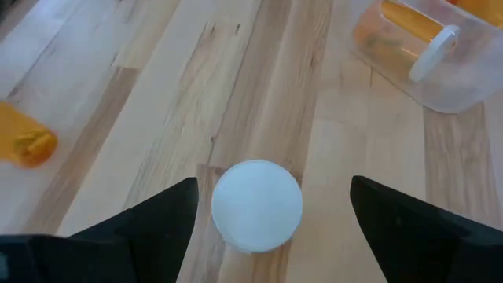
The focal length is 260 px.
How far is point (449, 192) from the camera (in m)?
0.184
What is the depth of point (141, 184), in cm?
20.9
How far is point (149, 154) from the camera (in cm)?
22.0
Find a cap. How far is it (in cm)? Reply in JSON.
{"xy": [257, 206], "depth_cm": 12.6}
